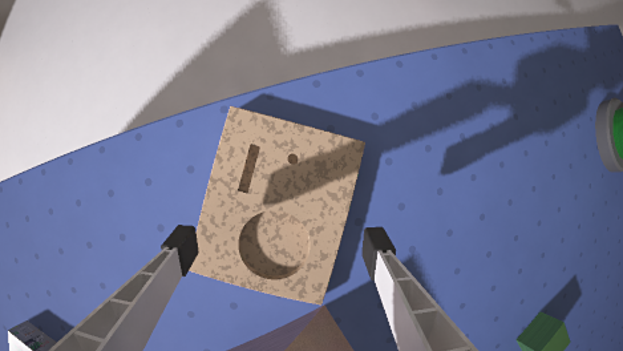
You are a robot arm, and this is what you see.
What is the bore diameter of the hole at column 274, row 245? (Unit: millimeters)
46 mm.
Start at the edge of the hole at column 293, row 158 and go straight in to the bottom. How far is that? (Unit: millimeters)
5 mm.
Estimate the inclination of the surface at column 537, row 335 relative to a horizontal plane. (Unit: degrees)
90°.
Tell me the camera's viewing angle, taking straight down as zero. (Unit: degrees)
6°.
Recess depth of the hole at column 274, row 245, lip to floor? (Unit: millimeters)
9 mm.
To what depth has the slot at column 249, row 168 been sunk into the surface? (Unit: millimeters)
6 mm.
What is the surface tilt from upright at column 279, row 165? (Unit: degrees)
90°.
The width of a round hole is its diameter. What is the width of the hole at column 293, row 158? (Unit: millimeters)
7 mm.
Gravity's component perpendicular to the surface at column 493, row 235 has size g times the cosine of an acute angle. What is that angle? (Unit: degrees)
0°.
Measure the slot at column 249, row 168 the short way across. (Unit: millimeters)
7 mm.
